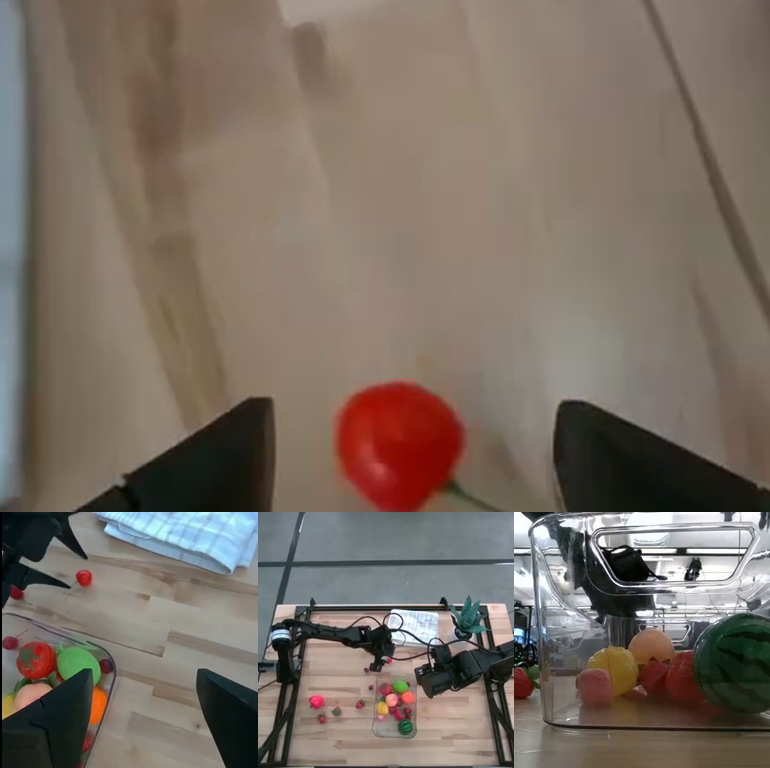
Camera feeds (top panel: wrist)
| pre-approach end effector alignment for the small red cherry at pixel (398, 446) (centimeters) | left by 0.2; down by 1.3 |
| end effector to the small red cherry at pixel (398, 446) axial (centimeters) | 1.6 |
